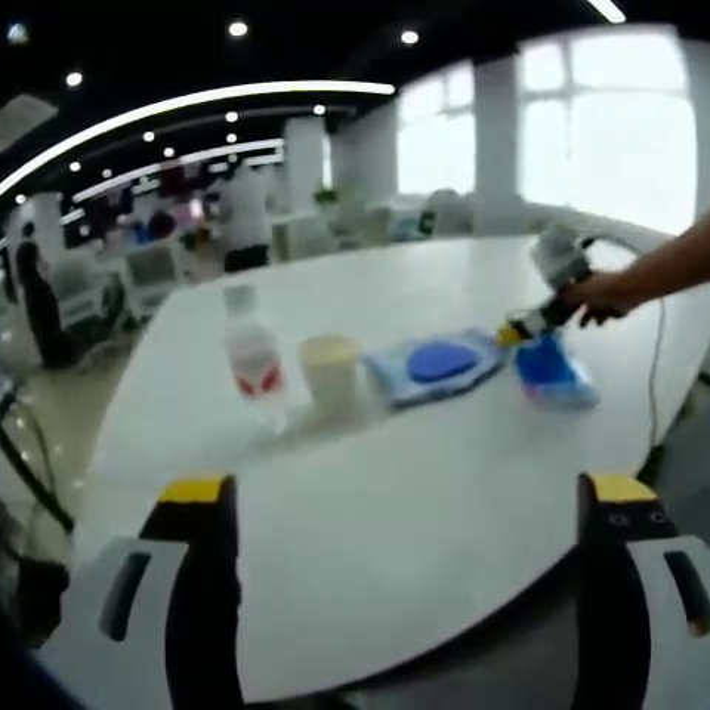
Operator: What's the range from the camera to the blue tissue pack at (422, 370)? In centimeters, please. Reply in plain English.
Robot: From the lens, the blue tissue pack at (422, 370) is about 42.8cm away.
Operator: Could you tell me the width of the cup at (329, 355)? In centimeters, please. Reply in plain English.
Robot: The width of the cup at (329, 355) is 5.8cm.
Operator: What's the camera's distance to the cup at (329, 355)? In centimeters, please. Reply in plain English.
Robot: The z-distance from the camera to the cup at (329, 355) is 34.0cm.
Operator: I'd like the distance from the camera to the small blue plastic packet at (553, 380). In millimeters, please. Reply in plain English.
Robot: The distance between the lens and the small blue plastic packet at (553, 380) is 389mm.
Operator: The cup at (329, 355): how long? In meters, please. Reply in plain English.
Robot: Measured end to end, the cup at (329, 355) is approximately 0.099m.
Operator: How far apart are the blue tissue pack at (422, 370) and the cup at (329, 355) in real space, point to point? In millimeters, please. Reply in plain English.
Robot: The blue tissue pack at (422, 370) and the cup at (329, 355) are 141mm apart.
